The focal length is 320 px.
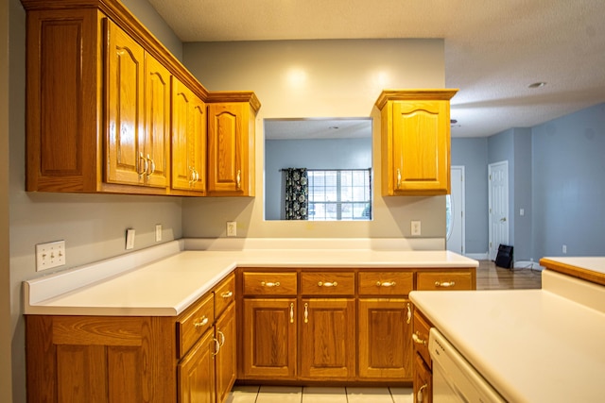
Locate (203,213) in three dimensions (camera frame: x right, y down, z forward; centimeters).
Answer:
(-82, 10, 268)

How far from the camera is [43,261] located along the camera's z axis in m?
1.31

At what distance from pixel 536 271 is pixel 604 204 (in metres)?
1.65

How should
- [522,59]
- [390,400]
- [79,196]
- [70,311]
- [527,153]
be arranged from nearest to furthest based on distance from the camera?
[70,311], [79,196], [390,400], [522,59], [527,153]

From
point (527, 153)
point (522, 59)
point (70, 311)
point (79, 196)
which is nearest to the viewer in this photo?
point (70, 311)

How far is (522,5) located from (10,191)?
3.01 meters

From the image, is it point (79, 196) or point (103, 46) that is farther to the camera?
point (79, 196)

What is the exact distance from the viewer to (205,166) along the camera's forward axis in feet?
7.67

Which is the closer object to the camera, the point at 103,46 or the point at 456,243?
the point at 103,46

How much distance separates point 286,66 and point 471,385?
2.51 metres

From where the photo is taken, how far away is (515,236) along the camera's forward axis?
226 inches

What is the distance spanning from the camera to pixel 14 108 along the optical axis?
3.92 feet

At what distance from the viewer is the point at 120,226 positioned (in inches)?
71.9

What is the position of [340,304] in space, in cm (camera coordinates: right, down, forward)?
(25, 66, 208)

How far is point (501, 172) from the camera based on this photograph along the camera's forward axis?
612 centimetres

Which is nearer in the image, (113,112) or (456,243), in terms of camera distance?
(113,112)

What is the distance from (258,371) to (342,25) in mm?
2527

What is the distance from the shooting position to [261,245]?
8.64 ft

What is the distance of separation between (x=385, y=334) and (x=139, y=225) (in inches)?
67.0

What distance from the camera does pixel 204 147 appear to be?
232 cm

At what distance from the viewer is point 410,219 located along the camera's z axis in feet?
8.62

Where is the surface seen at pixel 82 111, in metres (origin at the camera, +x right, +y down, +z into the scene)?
(-0.84, -0.34, 1.23)

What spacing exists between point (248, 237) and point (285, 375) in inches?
41.9
